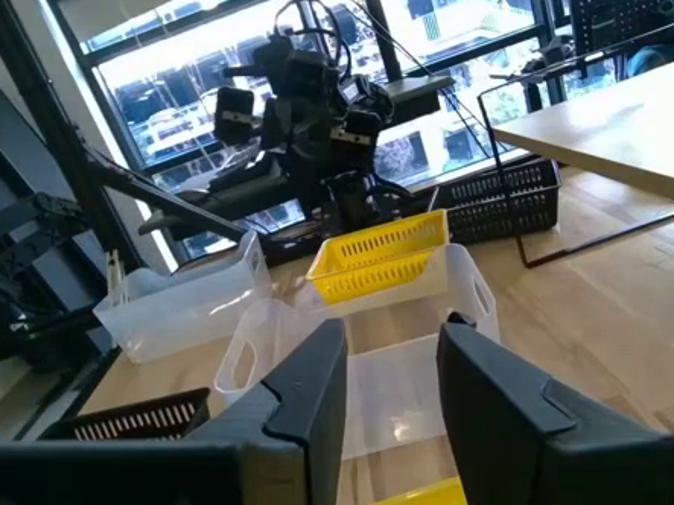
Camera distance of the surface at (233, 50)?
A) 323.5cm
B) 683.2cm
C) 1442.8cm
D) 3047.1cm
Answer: A
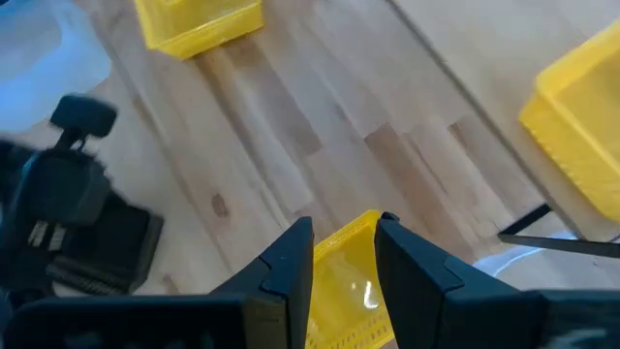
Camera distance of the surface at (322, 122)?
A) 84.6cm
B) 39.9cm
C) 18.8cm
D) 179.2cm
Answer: B
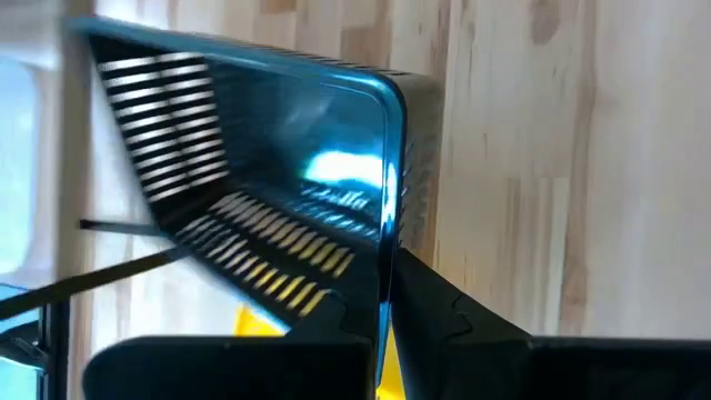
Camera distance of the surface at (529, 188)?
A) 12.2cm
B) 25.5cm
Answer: B
